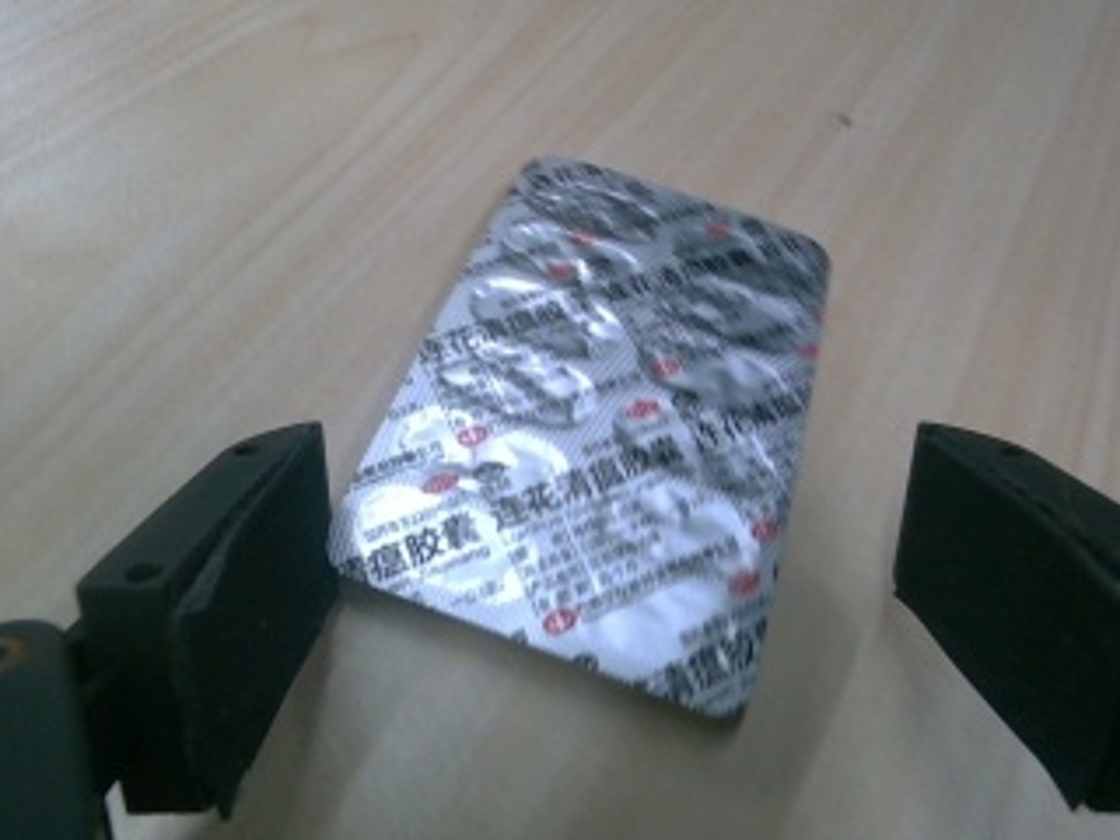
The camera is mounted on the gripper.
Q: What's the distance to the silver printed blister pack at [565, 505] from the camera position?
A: 0.105 m.
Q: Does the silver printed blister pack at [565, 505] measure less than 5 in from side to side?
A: Yes.
